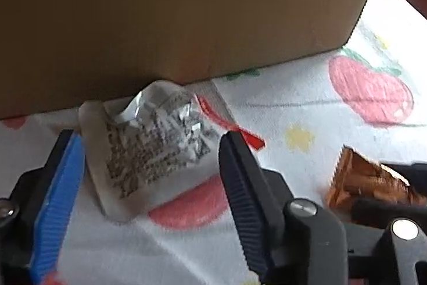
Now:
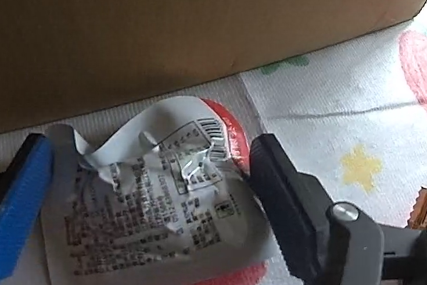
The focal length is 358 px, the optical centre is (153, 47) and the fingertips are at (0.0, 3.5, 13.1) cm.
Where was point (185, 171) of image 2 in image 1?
[181, 115]
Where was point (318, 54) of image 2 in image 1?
[266, 69]
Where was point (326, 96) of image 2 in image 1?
[272, 94]
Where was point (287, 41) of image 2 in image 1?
[243, 59]
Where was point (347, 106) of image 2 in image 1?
[287, 101]
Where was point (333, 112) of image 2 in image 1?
[277, 104]
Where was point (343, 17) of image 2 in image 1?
[284, 45]
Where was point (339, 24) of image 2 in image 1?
[282, 49]
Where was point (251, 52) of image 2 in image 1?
[219, 65]
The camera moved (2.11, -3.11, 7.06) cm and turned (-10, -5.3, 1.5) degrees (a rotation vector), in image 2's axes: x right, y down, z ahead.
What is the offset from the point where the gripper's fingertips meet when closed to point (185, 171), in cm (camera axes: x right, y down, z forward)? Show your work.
In image 1: (181, 115)
Lens distortion: small
Without the rotation = (181, 115) rotated by (10, 5.3, -1.5) degrees = (215, 51)
Disparity in y = 51 - 171 = -120 px
Pixels from centre = 51 - 47 = 4 px
Depth = (focal length * move down - pixels from centre * move ahead) / disparity = (358 * (-3.11) - 4 * 7.06) / (-120) = (-1113.38 - 28.24) / (-120) = -1141.62 / (-120) = 9.5 cm
Right of the camera = (x - centre x) * depth / focal length = (185 - 153) * 9.5 / 358 = 0.8 cm
Down from the camera = (y - centre y) * depth / focal length = (171 - 47) * 9.5 / 358 = 3.3 cm
From the fingertips = (right, down, depth) - fingertips = (0.8, 3.3, 9.5) - (0.0, 3.5, 13.1) = (0.8, -0.2, -3.6) cm
Would the fingertips close on that exact spot? maybe
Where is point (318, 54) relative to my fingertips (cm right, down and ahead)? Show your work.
In image 1: (266, 69)
Lens distortion: noticeable, but triangulation still works here
Without the rotation = (266, 69) rotated by (10, 5.3, -1.5) degrees = (304, 2)
Disparity in y = 2 - 54 = -52 px
Pixels from centre = 2 - 47 = -45 px
Depth = (focal length * move down - pixels from centre * move ahead) / disparity = (358 * (-3.11) - (-45) * 7.06) / (-52) = (-1113.38 - (-317.7)) / (-52) = -795.68 / (-52) = 15.3 cm
Right of the camera ≈ 7.7 cm
Down from the camera ≈ 0.3 cm
From the fingertips = (right, down, depth) - fingertips = (7.7, 0.3, 15.3) - (0.0, 3.5, 13.1) = (7.7, -3.2, 2.2) cm
Would the fingertips close on that exact spot? no
